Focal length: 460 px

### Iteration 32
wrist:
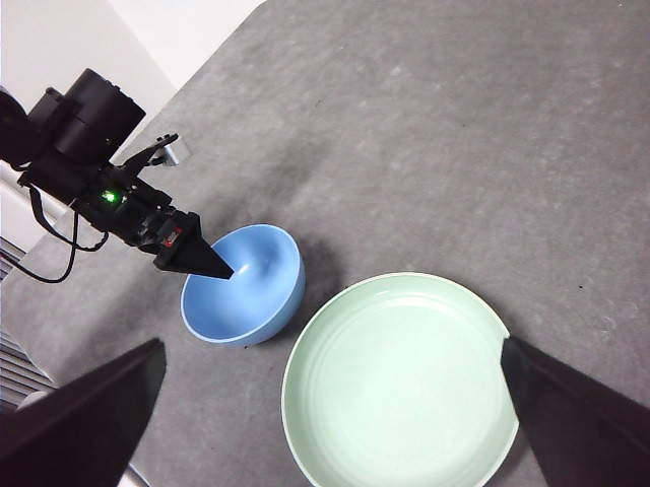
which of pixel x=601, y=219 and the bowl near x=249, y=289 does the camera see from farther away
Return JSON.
{"result": "bowl near x=249, y=289"}

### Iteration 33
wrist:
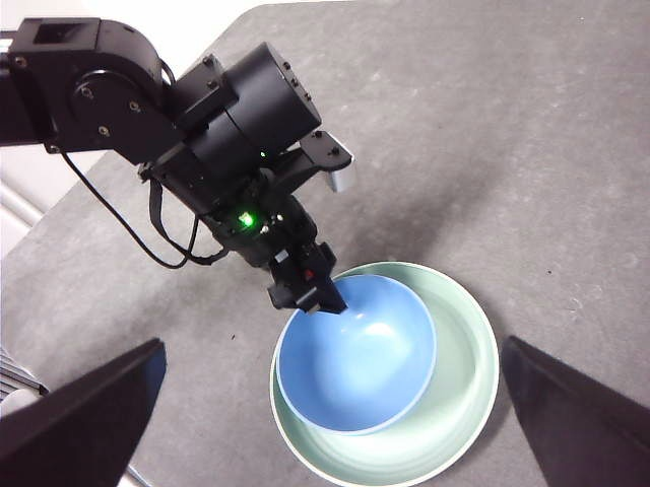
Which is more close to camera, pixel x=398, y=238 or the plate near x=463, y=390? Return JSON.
{"result": "plate near x=463, y=390"}
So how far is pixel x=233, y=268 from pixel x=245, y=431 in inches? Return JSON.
{"result_in": 7.6}
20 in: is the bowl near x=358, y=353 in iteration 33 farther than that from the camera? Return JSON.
{"result": false}

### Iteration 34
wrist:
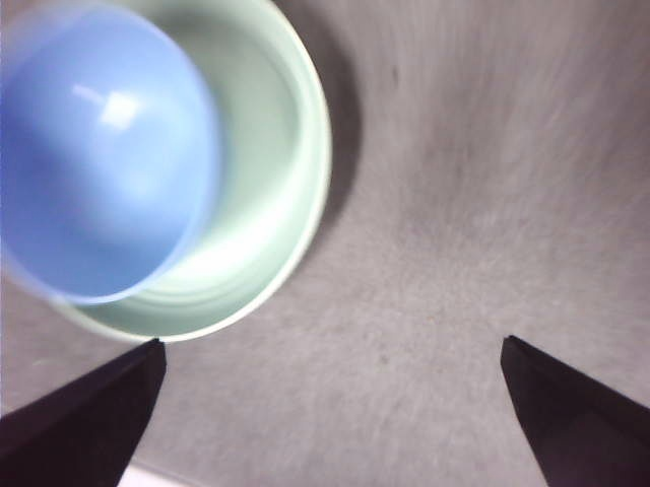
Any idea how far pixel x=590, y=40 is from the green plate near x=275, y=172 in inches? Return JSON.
{"result_in": 6.9}
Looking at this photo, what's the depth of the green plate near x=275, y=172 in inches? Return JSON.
{"result_in": 10.3}
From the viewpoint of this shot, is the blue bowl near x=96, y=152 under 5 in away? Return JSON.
{"result": false}
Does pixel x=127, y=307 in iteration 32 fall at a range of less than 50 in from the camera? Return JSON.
{"result": true}
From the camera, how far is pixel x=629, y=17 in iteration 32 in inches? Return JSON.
{"result_in": 21.1}
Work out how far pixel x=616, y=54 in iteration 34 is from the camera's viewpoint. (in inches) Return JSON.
{"result_in": 8.8}
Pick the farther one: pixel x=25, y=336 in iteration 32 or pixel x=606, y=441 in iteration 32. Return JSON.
{"result": "pixel x=25, y=336 in iteration 32"}
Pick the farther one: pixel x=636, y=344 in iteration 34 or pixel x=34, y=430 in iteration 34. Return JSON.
{"result": "pixel x=636, y=344 in iteration 34"}
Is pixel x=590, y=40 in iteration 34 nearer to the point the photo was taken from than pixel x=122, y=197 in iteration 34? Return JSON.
{"result": true}
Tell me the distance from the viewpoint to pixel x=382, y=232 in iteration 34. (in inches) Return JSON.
{"result_in": 9.8}
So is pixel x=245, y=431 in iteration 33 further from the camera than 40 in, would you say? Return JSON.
{"result": false}
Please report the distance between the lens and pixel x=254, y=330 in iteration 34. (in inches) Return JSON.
{"result_in": 10.5}
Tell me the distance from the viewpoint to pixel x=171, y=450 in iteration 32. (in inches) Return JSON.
{"result_in": 17.3}
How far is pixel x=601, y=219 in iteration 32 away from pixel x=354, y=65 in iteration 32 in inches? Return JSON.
{"result_in": 17.0}
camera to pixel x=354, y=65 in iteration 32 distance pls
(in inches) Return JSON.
{"result_in": 27.4}
